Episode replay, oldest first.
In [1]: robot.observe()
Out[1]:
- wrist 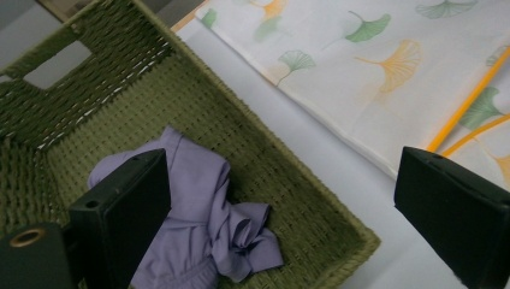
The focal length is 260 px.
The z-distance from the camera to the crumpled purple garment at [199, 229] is 22 centimeters.
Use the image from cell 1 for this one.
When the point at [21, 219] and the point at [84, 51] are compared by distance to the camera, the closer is the point at [21, 219].
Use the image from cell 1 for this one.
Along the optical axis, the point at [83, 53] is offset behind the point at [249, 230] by 12 centimeters.
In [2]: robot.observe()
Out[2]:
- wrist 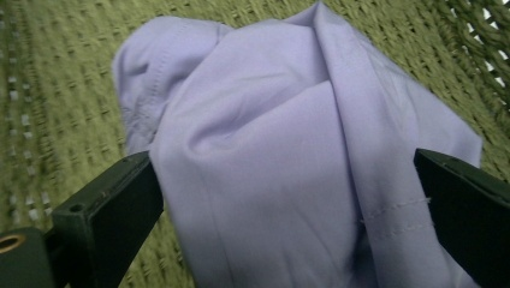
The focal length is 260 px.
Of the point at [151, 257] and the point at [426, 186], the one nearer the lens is the point at [426, 186].
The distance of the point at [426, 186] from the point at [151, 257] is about 14 centimeters.
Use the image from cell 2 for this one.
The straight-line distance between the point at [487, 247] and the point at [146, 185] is 9 centimeters.
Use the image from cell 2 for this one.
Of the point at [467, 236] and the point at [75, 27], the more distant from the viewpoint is the point at [75, 27].
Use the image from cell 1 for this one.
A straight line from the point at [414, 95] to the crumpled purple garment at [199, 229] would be 26 centimeters long.
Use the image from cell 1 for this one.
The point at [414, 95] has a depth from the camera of 28 centimeters.
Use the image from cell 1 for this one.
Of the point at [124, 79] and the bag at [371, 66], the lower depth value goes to the bag at [371, 66].
